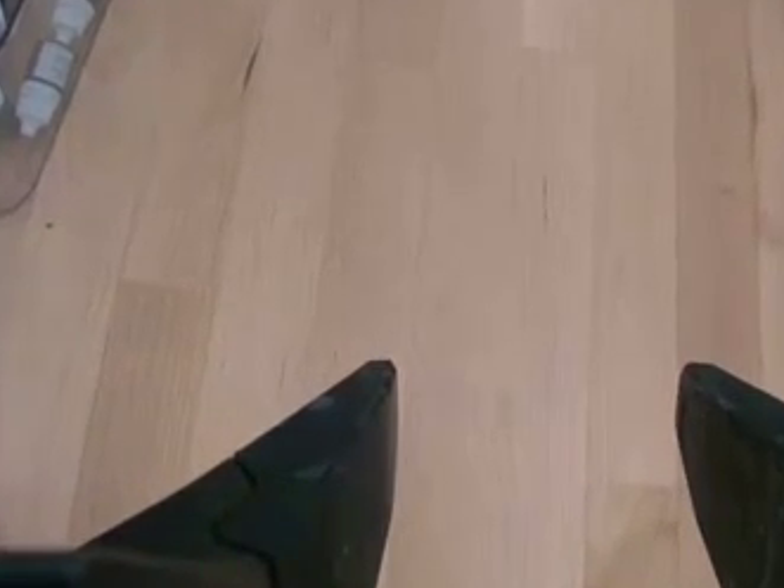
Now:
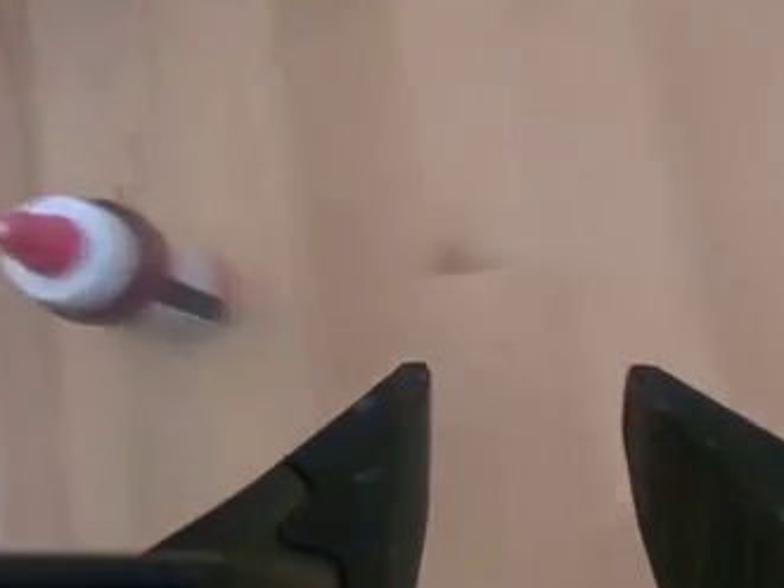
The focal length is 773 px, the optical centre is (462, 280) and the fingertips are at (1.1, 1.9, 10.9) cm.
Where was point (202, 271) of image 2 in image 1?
out of view
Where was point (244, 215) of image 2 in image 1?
[30, 479]
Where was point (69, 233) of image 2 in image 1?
out of view
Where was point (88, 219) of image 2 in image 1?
out of view
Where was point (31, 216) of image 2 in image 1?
out of view
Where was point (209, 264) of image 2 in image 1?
out of view
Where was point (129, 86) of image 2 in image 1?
out of view
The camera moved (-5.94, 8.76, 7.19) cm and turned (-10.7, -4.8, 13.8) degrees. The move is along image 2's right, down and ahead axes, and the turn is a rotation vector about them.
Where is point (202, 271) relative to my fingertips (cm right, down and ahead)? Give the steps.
Same point in image 1: out of view, so can't triangulate
Estimated depth ≈ 26.8 cm
Right of the camera = (x - centre x) · depth / focal length = (202 - 462) · 26.8 / 773 = -9.0 cm
Down from the camera = (y - centre y) · depth / focal length = (271 - 280) · 26.8 / 773 = -0.3 cm
Offset = (right, down, depth) - fingertips = (-9.0, -0.3, 26.8) - (1.1, 1.9, 10.9) = (-10.1, -2.2, 15.9) cm
If I closed now, would that point be between the fingertips? no
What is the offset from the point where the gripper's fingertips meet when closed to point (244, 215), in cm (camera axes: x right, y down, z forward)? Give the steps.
Same point in image 1: (30, 479)
Lens distortion: small
With the camera's turn undone = (30, 479) rotated by (10.7, 4.8, -13.8) degrees = (164, 409)
Disparity in y = 409 - 215 = 194 px
Pixels from centre = 409 - 280 = 129 px
Depth = (focal length · move down - pixels from centre · move ahead) / disparity = (773 · 8.76 - 129 · 7.19) / 194 = (6771.48 - 927.51) / 194 = 5843.97 / 194 = 30.1 cm
Right of the camera = (x - centre x) · depth / focal length = (244 - 462) · 30.1 / 773 = -8.5 cm
Down from the camera = (y - centre y) · depth / focal length = (215 - 280) · 30.1 / 773 = -2.5 cm
Offset = (right, down, depth) - fingertips = (-8.5, -2.5, 30.1) - (1.1, 1.9, 10.9) = (-9.6, -4.4, 19.2) cm
If I closed now, would that point be between the fingertips? no
